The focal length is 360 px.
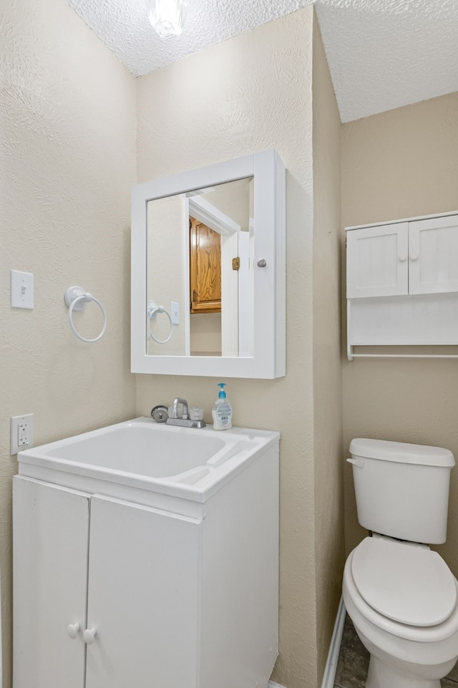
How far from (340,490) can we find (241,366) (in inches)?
37.8

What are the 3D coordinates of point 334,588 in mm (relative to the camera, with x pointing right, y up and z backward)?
(464, -1075, -1568)

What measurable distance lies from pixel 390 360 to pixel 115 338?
1.34 m

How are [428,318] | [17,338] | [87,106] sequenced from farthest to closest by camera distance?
[428,318] → [87,106] → [17,338]

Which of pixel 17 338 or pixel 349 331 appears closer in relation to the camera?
pixel 17 338

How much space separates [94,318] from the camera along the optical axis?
1.42 meters

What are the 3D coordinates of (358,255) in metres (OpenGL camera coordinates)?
(0.63, 0.43, -1.74)

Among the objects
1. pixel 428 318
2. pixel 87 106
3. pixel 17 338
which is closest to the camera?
pixel 17 338

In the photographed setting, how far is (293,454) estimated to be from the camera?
4.22ft

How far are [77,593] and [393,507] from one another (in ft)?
4.13

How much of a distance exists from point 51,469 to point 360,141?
2.07 metres

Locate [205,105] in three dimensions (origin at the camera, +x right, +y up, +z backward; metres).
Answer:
(-0.10, 1.00, -1.50)

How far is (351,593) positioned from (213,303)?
111 cm

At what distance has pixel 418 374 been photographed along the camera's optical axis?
1.75 metres

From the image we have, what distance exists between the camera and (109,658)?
0.89 metres

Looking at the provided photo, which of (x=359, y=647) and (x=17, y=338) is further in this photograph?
(x=359, y=647)

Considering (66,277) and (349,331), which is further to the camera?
(349,331)

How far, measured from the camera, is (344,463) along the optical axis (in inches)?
73.7

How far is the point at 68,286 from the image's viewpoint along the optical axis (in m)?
1.30

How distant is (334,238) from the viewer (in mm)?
1725

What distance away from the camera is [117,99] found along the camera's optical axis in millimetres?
1556

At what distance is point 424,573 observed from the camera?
1.25m

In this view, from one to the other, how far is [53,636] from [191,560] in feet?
1.90
